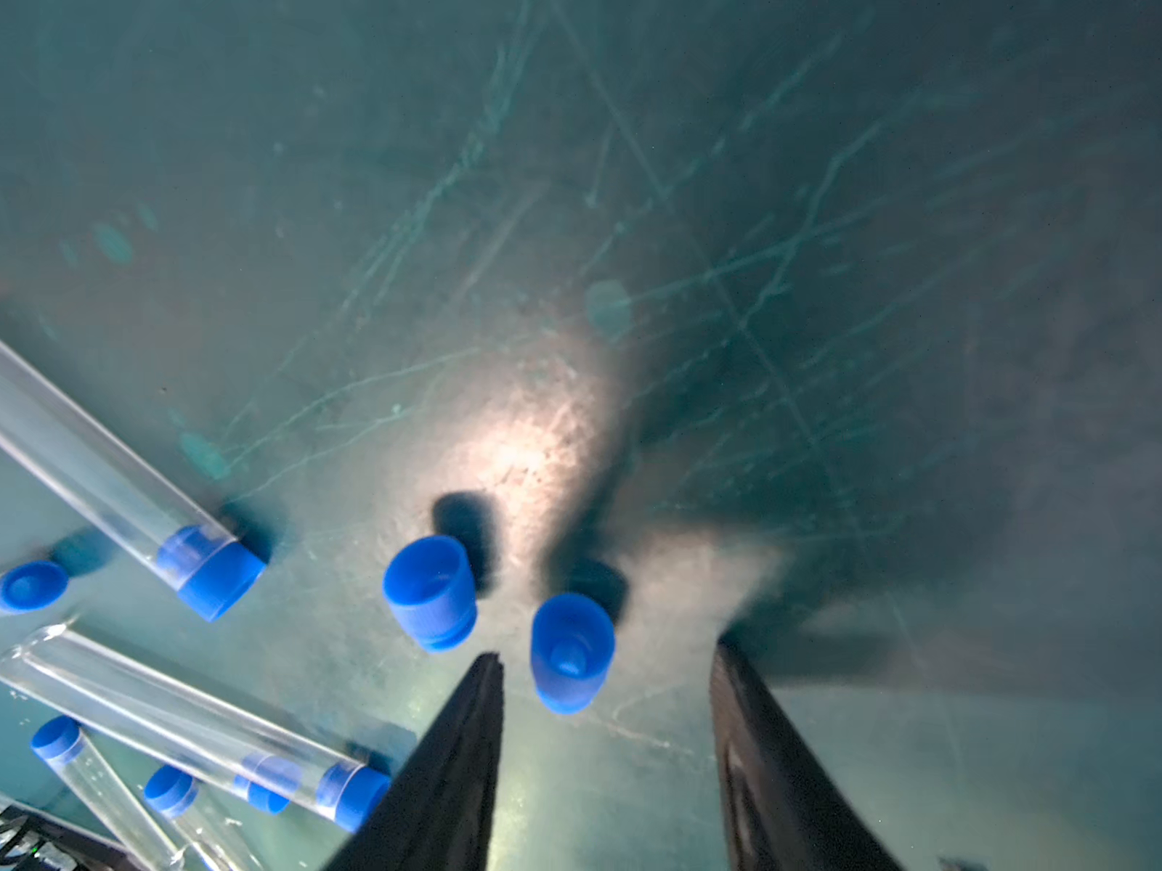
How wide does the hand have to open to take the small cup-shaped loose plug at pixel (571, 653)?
1.5cm, roughly.
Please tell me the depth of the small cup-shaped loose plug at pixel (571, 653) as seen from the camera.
The camera is 8.8cm from the small cup-shaped loose plug at pixel (571, 653).
